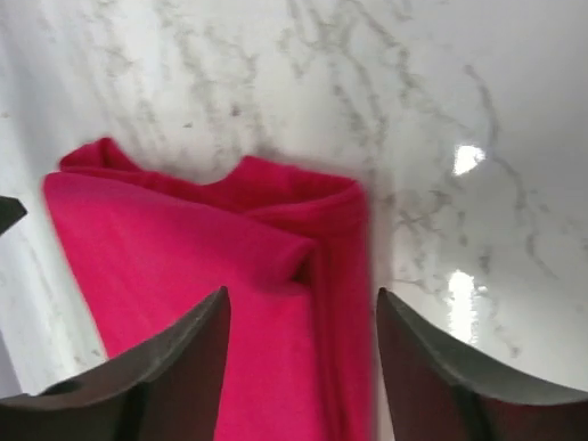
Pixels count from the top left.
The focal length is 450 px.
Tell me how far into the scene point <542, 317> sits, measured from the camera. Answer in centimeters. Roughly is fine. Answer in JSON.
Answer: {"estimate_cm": 14}
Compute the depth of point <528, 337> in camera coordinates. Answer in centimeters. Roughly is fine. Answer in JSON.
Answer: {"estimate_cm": 15}
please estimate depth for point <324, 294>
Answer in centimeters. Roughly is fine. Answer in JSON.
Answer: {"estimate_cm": 16}
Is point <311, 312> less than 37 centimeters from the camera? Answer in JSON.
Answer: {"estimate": true}
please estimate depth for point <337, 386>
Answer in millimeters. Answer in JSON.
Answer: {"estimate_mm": 180}
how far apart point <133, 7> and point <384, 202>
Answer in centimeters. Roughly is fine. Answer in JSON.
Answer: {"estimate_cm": 17}
